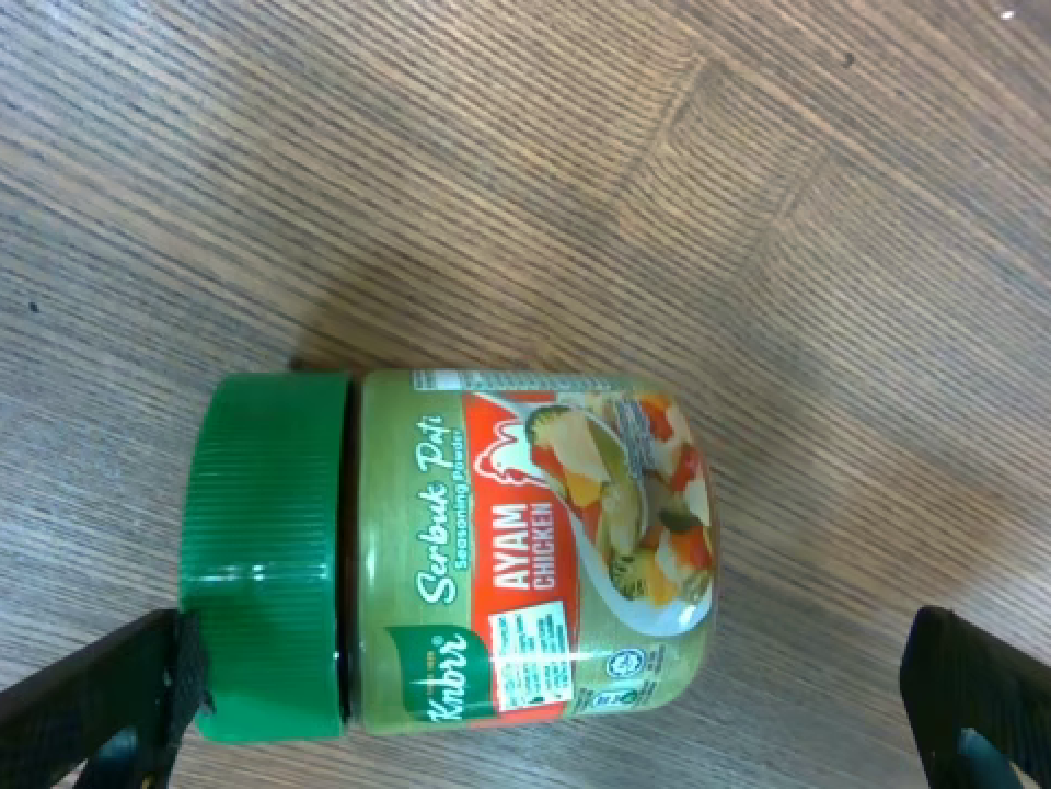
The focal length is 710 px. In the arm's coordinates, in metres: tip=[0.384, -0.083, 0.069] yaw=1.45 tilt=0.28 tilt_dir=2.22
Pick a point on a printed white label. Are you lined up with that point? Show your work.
Printed white label: pixel (533, 627)
Where the gripper would land: (519, 574)
Offset right in the picture ≈ 0.002 m
Offset up in the picture ≈ -0.009 m
Picture right, in the arm's axes = (cos(yaw), sin(yaw)) = (cos(1.45), sin(1.45)) = (0.121, 0.993)
Picture up, in the arm's axes = (-sin(yaw), cos(yaw)) = (-0.993, 0.121)
Move = offset right * picture right + offset up * picture up = 0.002 * (0.121, 0.993) + (-0.009) * (-0.993, 0.121) = (0.009, 0.001) m
New position = tip + move = (0.384, -0.083) + (0.009, 0.001) = (0.393, -0.082) m
Length of the move = sqrt(0.009^2 + 0.001^2) = 0.009 m
Lined up (within 0.02 m)? 0.009 < 0.02, so yes
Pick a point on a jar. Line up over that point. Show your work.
Jar: pixel (449, 546)
Where the gripper would land: (519, 574)
Offset right in the picture ≈ -0.011 m
Offset up in the picture ≈ 0.005 m
Picture right, in the arm's axes = (cos(yaw), sin(yaw)) = (cos(1.45), sin(1.45)) = (0.121, 0.993)
Picture up, in the arm's axes = (-sin(yaw), cos(yaw)) = (-0.993, 0.121)
Move = offset right * picture right + offset up * picture up = -0.011 * (0.121, 0.993) + 0.005 * (-0.993, 0.121) = (-0.006, -0.010) m
New position = tip + move = (0.384, -0.083) + (-0.006, -0.010) = (0.378, -0.093) m
Length of the move = sqrt((-0.006)^2 + (-0.010)^2) = 0.012 m
Lined up to begin with (within 0.02 m)? 0.012 < 0.02, so yes
